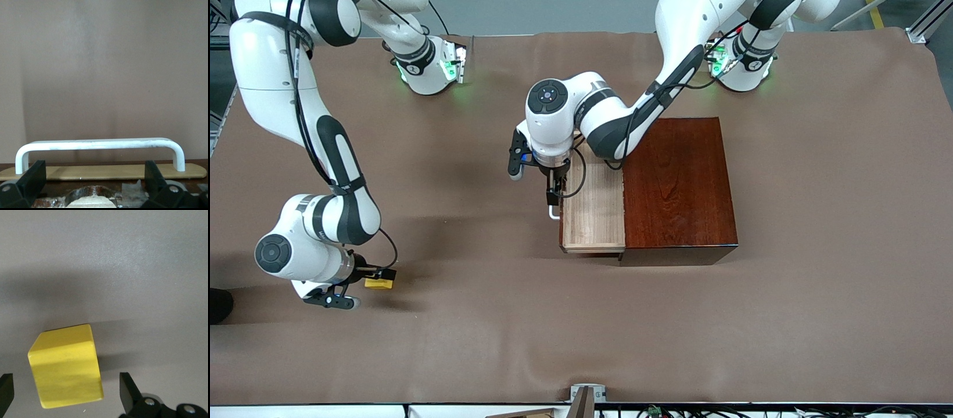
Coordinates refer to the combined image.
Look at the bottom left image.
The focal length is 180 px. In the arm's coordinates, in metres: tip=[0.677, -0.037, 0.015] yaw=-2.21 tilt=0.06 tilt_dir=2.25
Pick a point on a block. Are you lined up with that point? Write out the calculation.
Block: pixel (67, 367)
Spot straight below the gripper: (66, 376)
Gap right in the image ≈ 0.003 m
Gap up in the image ≈ 0.021 m
Image right, in the arm's axes = (cos(yaw), sin(yaw)) = (cos(-2.21), sin(-2.21)) = (-0.597, -0.803)
Image up, in the arm's axes = (-sin(yaw), cos(yaw)) = (0.803, -0.597)
Move = gap right × image right + gap up × image up = 0.003 × (-0.597, -0.803) + 0.021 × (0.803, -0.597) = (0.015, -0.015) m
New position = tip + move = (0.677, -0.037) + (0.015, -0.015) = (0.692, -0.052) m
Length of the move = √(0.015² + (-0.015)²) = 0.021 m
Lined up (within 0.02 m)? 0.021 ≥ 0.02, so no
